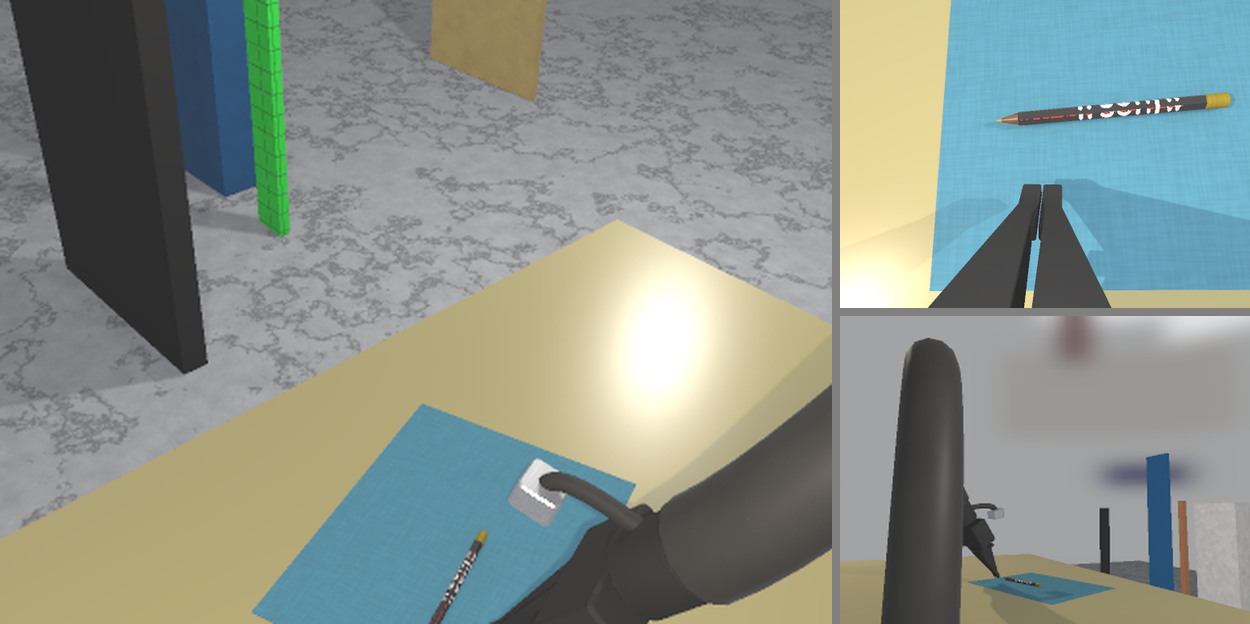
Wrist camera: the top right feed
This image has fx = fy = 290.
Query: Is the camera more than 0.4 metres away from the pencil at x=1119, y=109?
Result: nope
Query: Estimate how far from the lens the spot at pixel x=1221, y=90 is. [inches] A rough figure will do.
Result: Its depth is about 7 inches.
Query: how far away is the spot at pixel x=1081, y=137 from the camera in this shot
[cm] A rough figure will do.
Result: Estimated at 18 centimetres.
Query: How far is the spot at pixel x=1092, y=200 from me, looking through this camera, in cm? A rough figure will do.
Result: Roughly 17 centimetres from the viewpoint.
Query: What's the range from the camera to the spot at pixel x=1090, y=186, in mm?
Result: Close to 172 millimetres.
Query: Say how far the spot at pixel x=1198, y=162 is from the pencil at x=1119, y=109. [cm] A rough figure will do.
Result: ~6 centimetres
